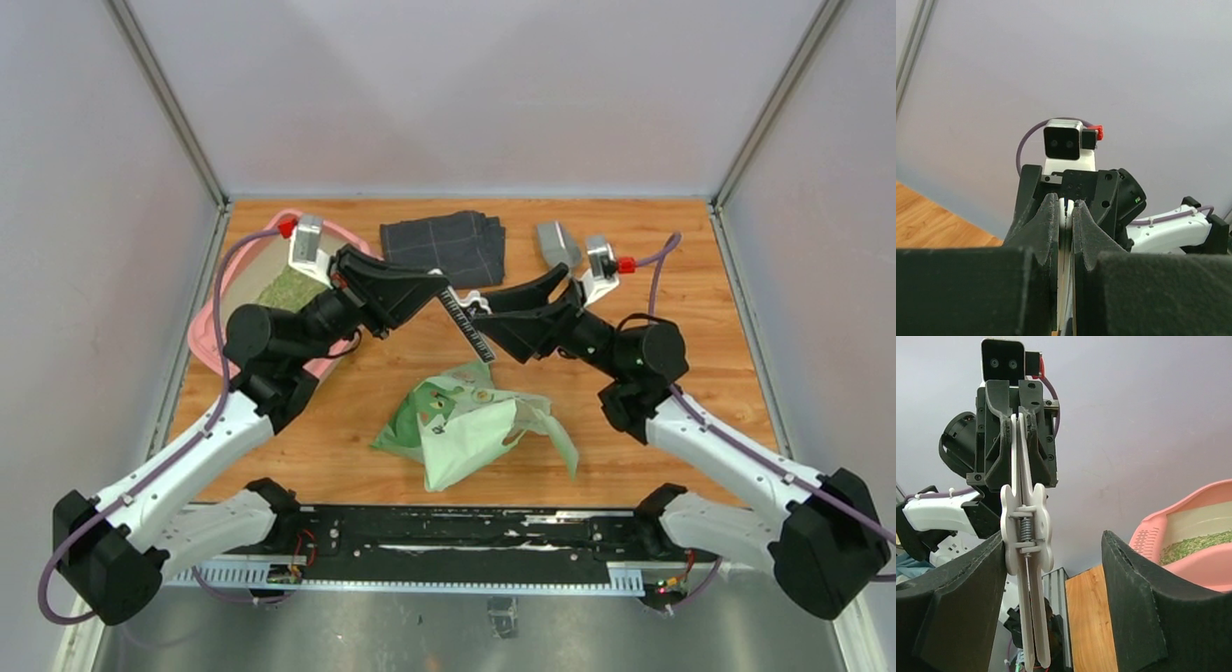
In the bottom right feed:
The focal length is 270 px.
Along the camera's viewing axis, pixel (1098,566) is 78 cm out.
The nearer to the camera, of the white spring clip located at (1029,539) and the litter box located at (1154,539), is the white spring clip.
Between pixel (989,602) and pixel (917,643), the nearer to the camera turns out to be pixel (917,643).
